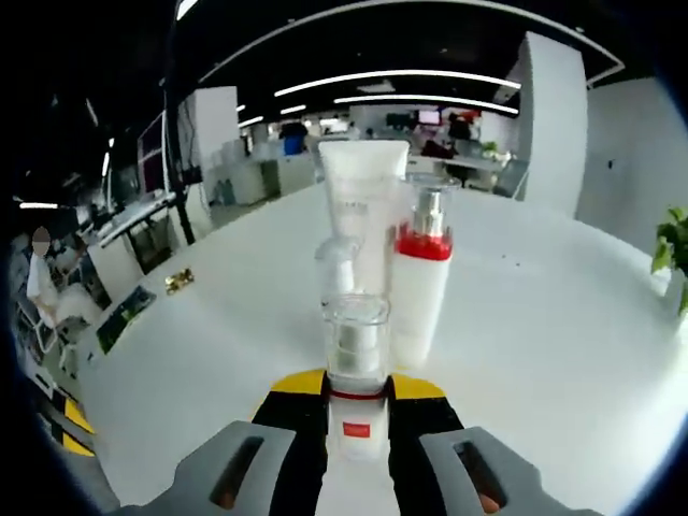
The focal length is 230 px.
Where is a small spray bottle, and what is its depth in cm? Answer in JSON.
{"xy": [424, 244], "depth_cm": 13.7}
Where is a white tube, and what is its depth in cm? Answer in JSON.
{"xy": [363, 171], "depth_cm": 13.9}
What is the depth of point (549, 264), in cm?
33.0
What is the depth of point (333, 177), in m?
0.144
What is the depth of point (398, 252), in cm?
14.8
